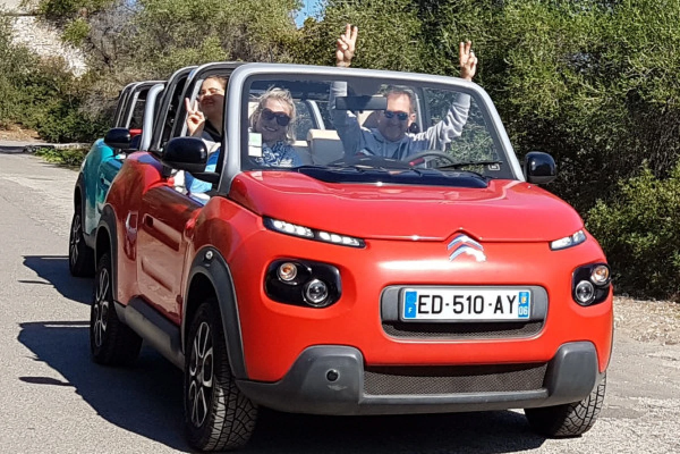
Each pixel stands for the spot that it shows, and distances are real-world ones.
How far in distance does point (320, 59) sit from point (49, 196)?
5210 mm

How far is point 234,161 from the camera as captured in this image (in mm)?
5430

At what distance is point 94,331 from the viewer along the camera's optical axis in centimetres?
714

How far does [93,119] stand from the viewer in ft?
132

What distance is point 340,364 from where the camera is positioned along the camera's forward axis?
4.49 m

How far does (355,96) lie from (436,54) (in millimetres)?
9776

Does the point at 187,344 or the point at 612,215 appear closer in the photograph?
the point at 187,344

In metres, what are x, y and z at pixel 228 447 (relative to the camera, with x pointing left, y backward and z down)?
(0.47, -4.99, 0.92)

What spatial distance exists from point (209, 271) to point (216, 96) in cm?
178

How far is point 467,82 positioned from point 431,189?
1.23 meters

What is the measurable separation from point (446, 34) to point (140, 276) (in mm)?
9128

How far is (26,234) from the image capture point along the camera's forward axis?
14.1 m

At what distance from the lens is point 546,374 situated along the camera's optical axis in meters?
4.76

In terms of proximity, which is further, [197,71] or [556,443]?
[197,71]

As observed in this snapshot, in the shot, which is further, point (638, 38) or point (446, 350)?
point (638, 38)

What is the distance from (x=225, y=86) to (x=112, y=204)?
138cm

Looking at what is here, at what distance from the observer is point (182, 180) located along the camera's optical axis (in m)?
6.30

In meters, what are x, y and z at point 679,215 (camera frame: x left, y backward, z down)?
(-3.16, -11.12, -0.10)

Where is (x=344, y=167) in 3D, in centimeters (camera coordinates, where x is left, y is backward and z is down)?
(-2, -557, -28)

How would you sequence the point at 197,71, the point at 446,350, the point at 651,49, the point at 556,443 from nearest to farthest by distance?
the point at 446,350 < the point at 556,443 < the point at 197,71 < the point at 651,49

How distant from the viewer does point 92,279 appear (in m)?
10.9

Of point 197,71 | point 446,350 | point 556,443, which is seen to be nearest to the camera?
point 446,350

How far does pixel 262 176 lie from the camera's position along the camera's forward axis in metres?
5.23
